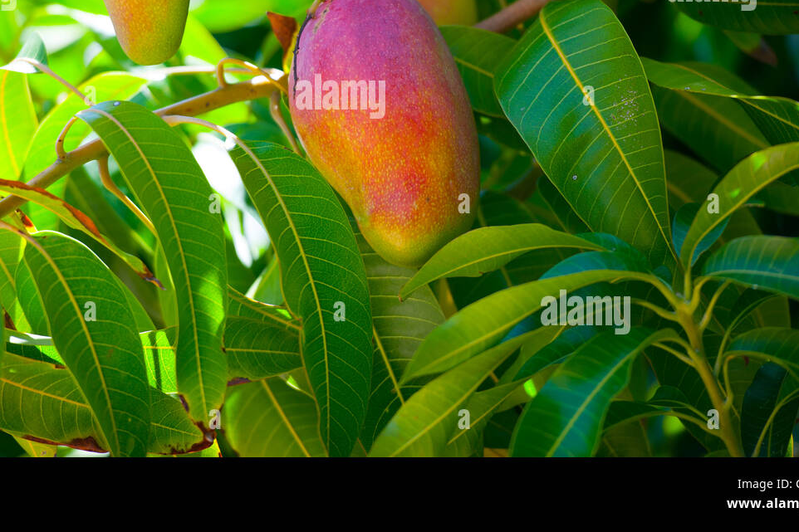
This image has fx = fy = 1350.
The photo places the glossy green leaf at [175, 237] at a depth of 56.8 cm.
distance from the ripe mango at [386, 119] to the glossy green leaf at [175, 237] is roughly 10.3 cm
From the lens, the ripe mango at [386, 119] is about 58.2 cm away.
